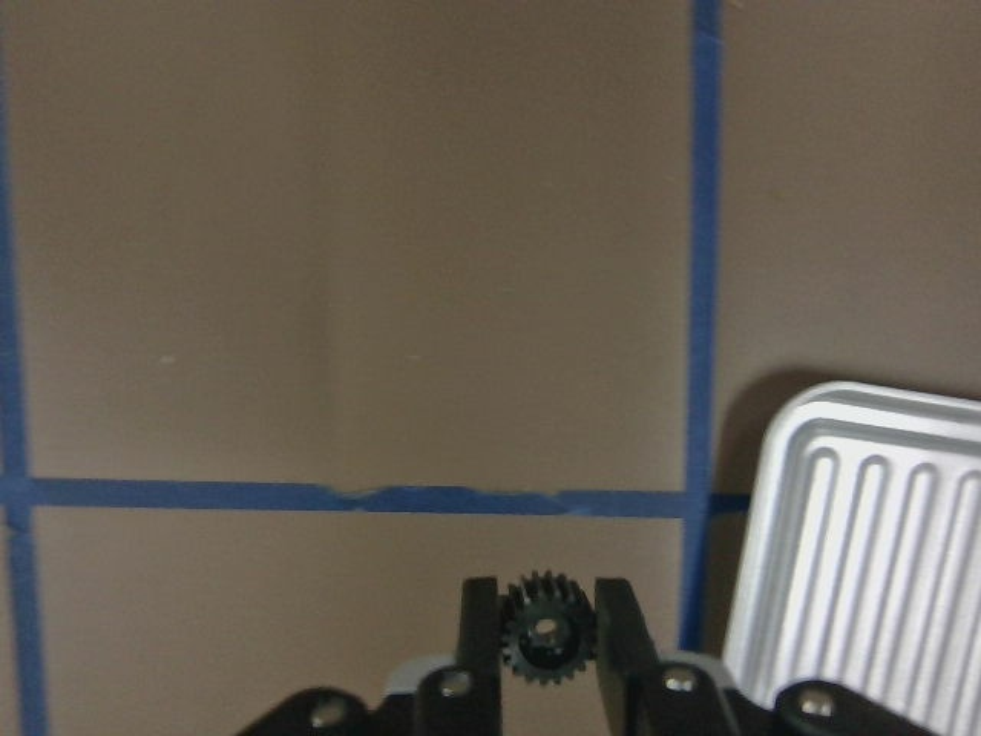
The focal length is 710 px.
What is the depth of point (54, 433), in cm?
24.4
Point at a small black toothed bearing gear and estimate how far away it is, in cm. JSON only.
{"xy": [546, 612], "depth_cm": 14.1}
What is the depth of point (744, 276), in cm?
25.4
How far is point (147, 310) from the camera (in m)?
0.241
